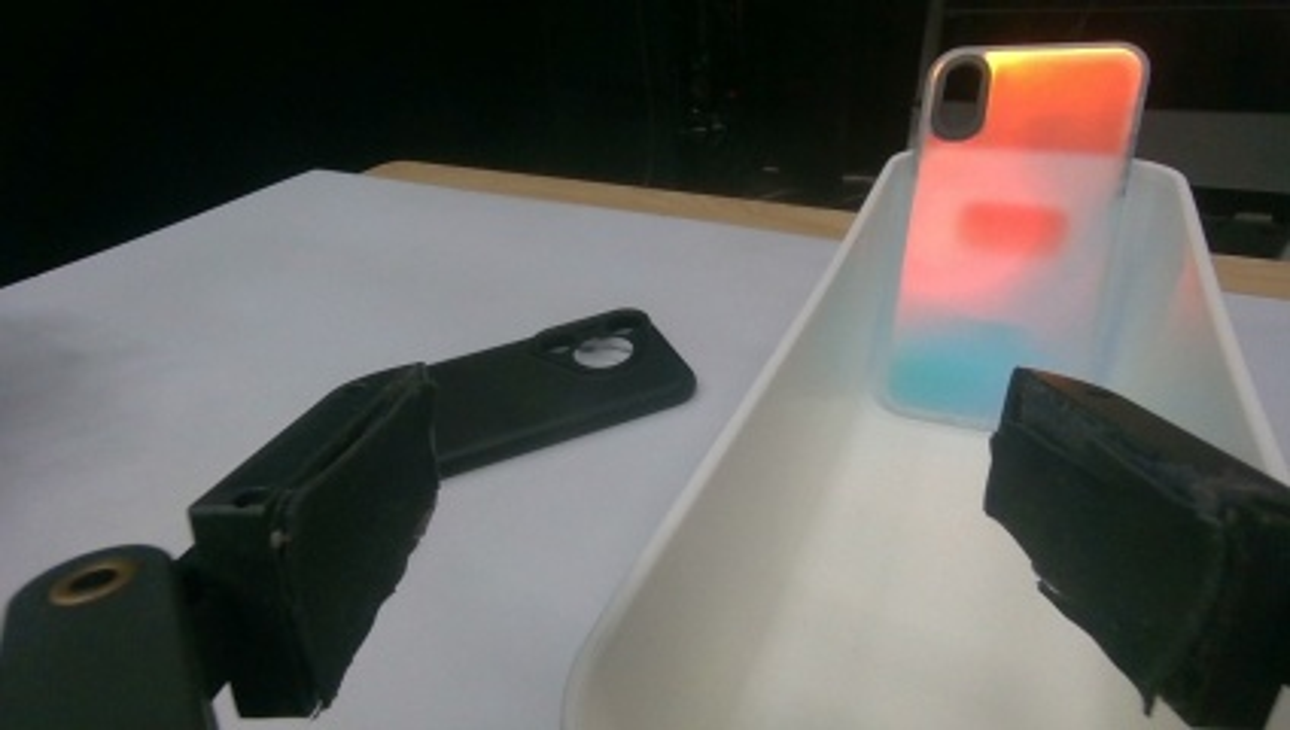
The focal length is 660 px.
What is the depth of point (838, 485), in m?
0.247
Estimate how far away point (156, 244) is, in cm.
52.0
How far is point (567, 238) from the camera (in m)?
0.465
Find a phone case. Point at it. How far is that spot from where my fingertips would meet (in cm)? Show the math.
Where the fingertips would meet: pixel (696, 402), depth ≈ 11.2 cm
Phone case: pixel (1026, 138), depth ≈ 25.1 cm
Forward = object depth − fingertip depth = 25.1 − 11.2 = 13.9 cm
Right of the fingertips ≈ 13.7 cm
Down from the fingertips ≈ -9.3 cm
Distance = √(forward² + right² + down²) = √(13.9² + 13.7² + (-9.3)²) = 21.6 cm
